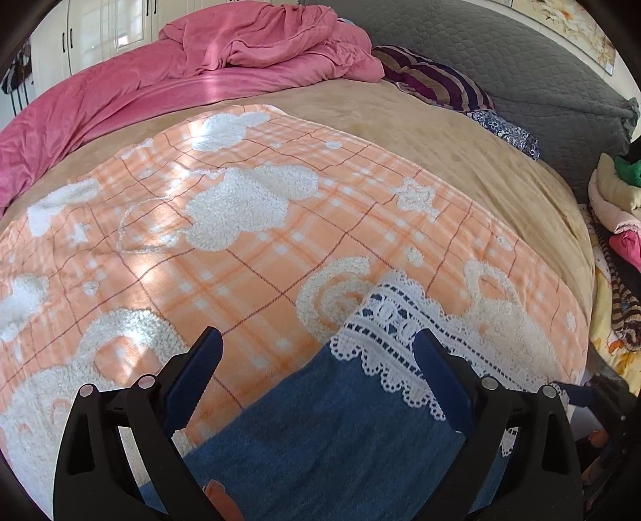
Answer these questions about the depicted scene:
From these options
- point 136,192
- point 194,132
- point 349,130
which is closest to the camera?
point 136,192

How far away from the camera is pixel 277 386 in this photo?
0.120 m

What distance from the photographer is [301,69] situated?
1.591ft

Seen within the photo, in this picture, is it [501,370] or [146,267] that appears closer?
[501,370]

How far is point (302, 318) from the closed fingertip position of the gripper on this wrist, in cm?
3.5

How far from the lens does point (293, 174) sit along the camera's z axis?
245mm

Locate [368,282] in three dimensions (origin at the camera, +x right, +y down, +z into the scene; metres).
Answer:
(0.038, 0.014, 0.184)

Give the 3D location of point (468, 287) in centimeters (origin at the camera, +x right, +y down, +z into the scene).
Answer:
(13.3, 2.1, 18.8)

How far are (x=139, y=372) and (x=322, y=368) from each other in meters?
0.123

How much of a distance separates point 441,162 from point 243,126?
0.312 metres

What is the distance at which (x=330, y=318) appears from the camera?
166mm

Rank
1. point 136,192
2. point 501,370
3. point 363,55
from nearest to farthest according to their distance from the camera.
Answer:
point 501,370 < point 136,192 < point 363,55

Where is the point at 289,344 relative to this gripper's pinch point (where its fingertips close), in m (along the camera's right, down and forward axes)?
(-0.018, 0.017, 0.021)

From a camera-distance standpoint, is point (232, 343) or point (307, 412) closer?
point (307, 412)

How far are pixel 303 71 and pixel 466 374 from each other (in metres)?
0.693

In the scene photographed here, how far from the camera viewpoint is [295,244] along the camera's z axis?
0.199 metres

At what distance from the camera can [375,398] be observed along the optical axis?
0.393ft

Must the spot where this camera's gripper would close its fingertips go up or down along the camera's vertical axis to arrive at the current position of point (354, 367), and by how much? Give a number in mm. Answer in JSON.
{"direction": "down", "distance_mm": 21}

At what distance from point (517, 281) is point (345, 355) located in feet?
0.704

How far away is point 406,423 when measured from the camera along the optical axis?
0.112 metres

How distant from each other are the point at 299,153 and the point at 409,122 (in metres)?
0.308

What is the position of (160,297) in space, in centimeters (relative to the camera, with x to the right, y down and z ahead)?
(-11.8, 2.5, 15.5)

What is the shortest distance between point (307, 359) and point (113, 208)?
254 mm

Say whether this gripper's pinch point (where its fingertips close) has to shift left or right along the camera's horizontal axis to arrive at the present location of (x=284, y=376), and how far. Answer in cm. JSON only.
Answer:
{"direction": "left", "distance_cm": 2.1}

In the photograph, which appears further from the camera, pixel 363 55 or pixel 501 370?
pixel 363 55

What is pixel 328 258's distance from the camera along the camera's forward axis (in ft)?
0.636

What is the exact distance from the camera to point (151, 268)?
0.546ft
